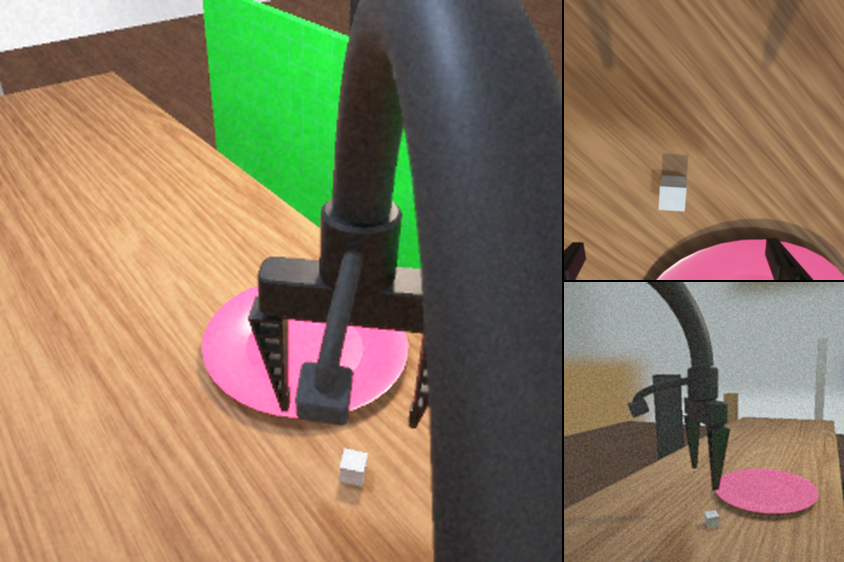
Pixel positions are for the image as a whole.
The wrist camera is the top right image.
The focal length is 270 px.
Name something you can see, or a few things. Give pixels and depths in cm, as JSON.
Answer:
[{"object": "cube", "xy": [672, 193], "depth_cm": 22.8}]

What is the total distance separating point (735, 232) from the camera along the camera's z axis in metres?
0.271

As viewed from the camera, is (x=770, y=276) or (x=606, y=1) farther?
(x=770, y=276)

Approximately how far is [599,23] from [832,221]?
28.3 centimetres

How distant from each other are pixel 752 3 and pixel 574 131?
0.183m

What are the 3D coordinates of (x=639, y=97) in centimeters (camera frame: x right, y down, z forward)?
(-5.5, -3.6, 22.5)

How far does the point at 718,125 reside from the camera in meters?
0.236

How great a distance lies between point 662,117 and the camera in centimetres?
23.1

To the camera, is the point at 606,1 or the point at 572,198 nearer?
the point at 606,1

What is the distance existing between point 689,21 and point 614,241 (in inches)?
8.60

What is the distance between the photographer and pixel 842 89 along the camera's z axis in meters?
0.232

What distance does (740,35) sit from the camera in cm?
21.5

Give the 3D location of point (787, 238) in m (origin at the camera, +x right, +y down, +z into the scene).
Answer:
(0.086, 0.103, 0.276)

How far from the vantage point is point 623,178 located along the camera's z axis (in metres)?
0.247

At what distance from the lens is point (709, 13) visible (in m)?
0.209

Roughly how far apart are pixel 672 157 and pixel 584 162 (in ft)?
0.264

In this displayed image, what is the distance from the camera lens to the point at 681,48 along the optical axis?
0.215 meters
